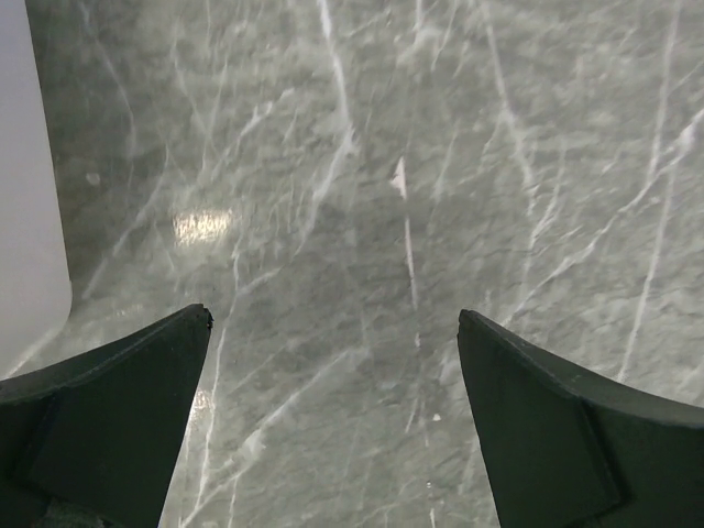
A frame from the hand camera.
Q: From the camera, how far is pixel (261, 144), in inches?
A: 10.0 inches
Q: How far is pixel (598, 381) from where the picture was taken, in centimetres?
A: 8.5 centimetres
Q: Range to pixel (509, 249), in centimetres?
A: 29.7 centimetres
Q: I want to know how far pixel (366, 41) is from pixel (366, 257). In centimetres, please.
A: 13.4 centimetres
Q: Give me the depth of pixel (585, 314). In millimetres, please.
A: 314 millimetres
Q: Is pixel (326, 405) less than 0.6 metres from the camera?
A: Yes
